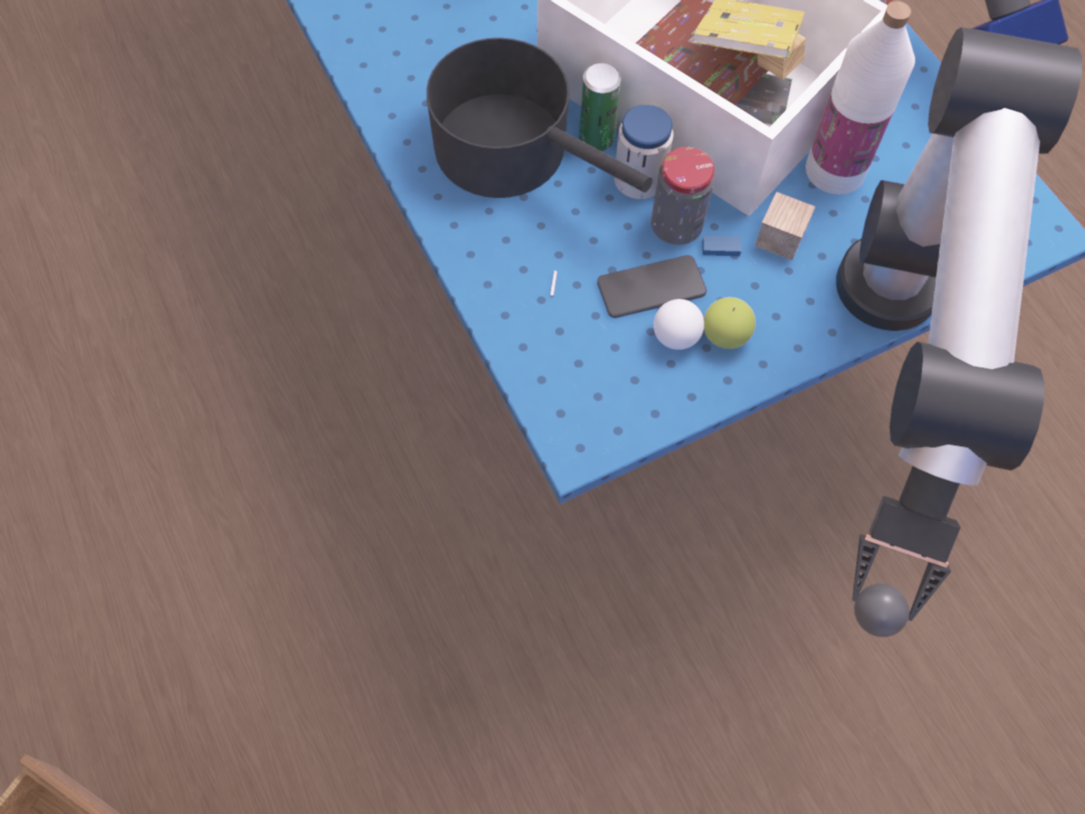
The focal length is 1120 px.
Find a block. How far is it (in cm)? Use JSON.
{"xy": [721, 246], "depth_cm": 157.8}
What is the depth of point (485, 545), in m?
2.06
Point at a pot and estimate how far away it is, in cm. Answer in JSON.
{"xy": [505, 113], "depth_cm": 168.9}
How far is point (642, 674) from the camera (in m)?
1.96
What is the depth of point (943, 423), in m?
1.10
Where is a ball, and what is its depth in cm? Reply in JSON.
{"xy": [882, 610], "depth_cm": 117.5}
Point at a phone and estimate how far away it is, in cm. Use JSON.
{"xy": [651, 286], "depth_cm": 155.3}
